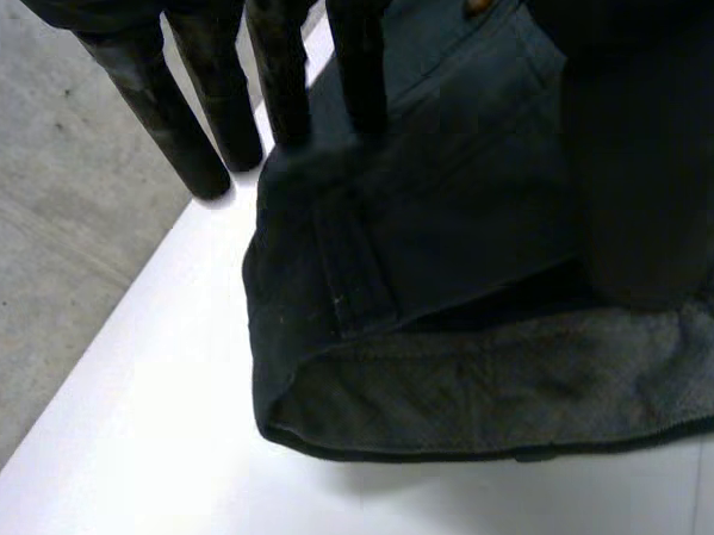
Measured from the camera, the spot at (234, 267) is 0.42 m away.
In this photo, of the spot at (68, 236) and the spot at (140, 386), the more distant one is the spot at (68, 236).
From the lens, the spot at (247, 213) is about 0.47 m away.
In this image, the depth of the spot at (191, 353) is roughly 0.39 m.
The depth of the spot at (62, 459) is 0.41 m.
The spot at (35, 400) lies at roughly 0.47 m from the camera.
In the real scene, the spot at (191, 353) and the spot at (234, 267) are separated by 0.08 m, point to point.
